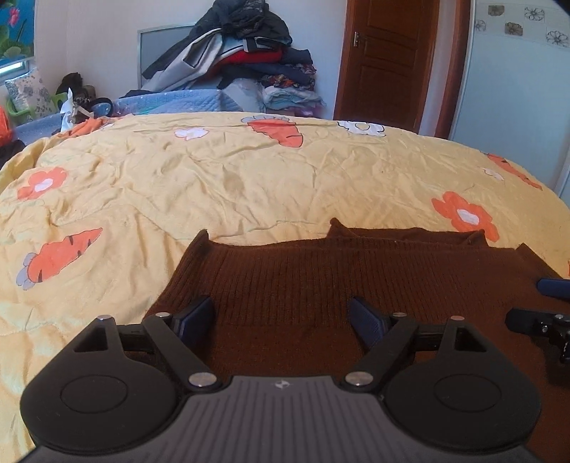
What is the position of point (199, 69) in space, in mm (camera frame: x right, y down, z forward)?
(-496, -1012, 1327)

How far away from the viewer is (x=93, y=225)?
0.202 m

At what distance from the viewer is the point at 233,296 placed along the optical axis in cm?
15.3

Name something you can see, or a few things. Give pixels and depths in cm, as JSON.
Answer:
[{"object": "brown ribbed knit garment", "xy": [320, 285], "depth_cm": 16.3}, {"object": "yellow carrot-and-flower bedspread", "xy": [213, 178], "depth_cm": 27.2}]

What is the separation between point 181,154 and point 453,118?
4.725ft

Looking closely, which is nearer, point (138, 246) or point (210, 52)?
point (138, 246)

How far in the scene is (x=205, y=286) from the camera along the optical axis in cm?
15.7

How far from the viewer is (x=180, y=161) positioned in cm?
30.3

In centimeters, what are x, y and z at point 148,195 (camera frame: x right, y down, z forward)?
(-13.5, -4.2, 24.3)

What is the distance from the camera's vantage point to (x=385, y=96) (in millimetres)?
2070

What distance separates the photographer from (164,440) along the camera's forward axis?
0.038 metres

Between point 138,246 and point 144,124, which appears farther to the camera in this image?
point 144,124

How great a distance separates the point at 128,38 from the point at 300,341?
2720 mm

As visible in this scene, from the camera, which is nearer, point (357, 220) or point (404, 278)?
point (404, 278)

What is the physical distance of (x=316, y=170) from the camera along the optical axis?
1.026ft

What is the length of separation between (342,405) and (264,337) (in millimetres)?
89

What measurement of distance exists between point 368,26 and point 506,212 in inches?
89.35

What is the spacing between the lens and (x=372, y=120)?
220.9 cm
